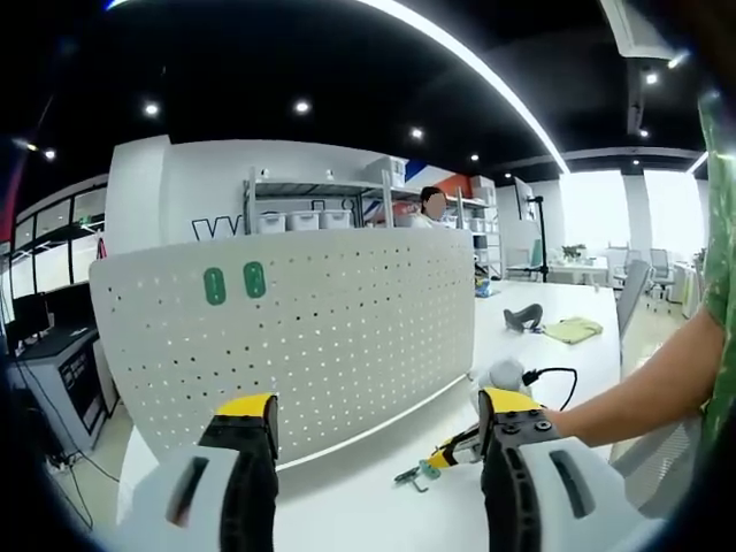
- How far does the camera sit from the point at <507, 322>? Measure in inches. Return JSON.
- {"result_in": 31.9}
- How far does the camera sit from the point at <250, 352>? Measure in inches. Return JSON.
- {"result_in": 10.9}
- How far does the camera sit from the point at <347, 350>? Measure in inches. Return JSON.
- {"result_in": 14.3}
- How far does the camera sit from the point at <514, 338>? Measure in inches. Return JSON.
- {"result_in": 29.4}
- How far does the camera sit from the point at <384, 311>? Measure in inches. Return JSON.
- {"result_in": 15.7}
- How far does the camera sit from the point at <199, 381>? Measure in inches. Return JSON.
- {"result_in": 9.2}
